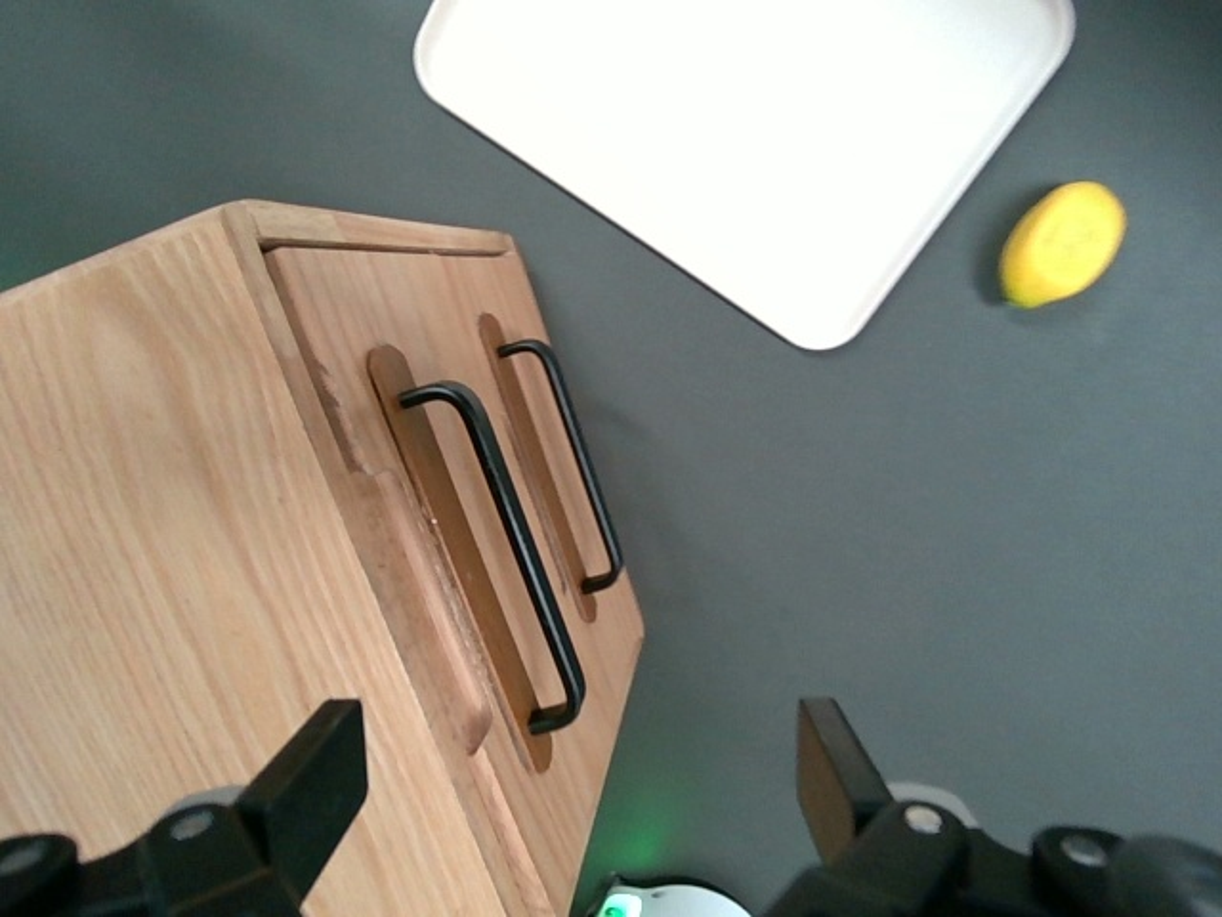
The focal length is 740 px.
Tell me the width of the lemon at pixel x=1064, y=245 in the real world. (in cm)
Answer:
~6.0 centimeters
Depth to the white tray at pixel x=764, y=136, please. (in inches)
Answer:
~19.8 inches
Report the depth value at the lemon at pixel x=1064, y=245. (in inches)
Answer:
~18.1 inches
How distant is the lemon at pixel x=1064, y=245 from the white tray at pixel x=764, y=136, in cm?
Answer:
~20.5 centimeters
